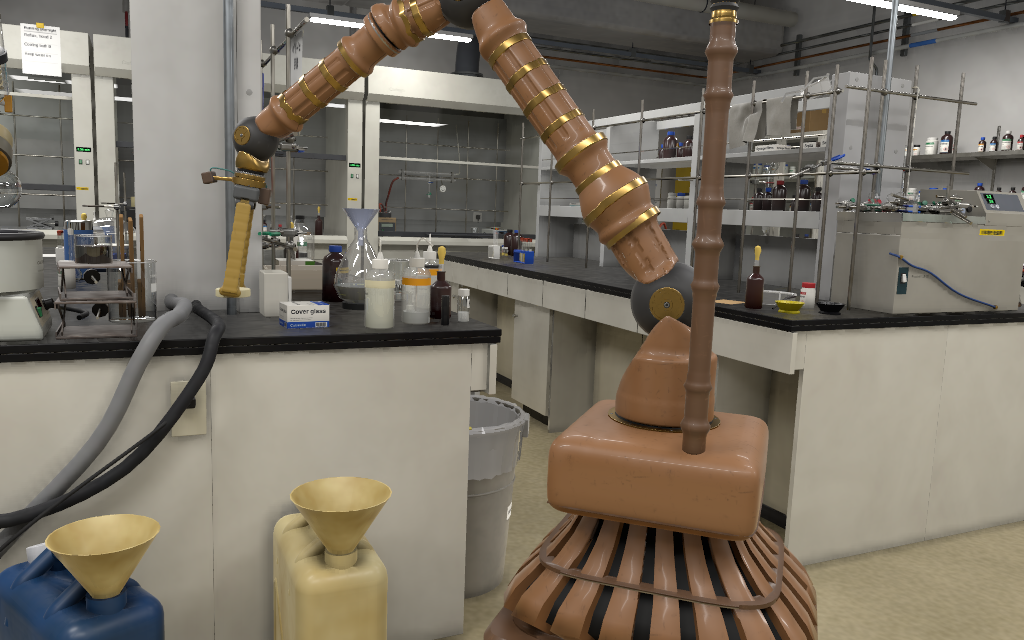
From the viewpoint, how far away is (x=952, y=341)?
2699mm

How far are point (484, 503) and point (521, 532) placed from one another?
570 millimetres

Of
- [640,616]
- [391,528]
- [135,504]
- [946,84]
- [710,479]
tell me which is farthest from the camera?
[946,84]

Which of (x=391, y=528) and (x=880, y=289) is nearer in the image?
(x=391, y=528)

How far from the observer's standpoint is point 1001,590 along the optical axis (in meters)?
2.427

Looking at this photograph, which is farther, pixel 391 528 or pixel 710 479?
pixel 391 528

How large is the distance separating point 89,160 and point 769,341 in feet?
15.048

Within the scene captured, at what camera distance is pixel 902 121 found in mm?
2992

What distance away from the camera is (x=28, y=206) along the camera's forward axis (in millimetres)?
5708

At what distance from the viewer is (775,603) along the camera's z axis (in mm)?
1349

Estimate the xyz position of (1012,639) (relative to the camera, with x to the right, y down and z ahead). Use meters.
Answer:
(1.345, 0.859, 2.140)

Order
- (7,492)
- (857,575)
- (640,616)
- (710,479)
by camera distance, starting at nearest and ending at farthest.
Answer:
(710,479), (640,616), (7,492), (857,575)

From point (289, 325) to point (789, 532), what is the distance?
1.666 metres

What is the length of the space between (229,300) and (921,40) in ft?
18.968

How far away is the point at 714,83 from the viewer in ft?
4.032

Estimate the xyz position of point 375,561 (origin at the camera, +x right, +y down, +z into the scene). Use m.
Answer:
(-0.268, 0.474, 1.563)

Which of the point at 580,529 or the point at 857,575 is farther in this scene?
the point at 857,575

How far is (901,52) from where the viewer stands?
6.043 m

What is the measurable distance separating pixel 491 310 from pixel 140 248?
334.6cm

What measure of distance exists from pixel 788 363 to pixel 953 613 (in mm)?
835

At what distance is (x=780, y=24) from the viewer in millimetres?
7006

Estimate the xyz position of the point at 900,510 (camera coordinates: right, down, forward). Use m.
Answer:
(1.321, 0.648, 2.707)

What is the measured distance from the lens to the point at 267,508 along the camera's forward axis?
71.04 inches
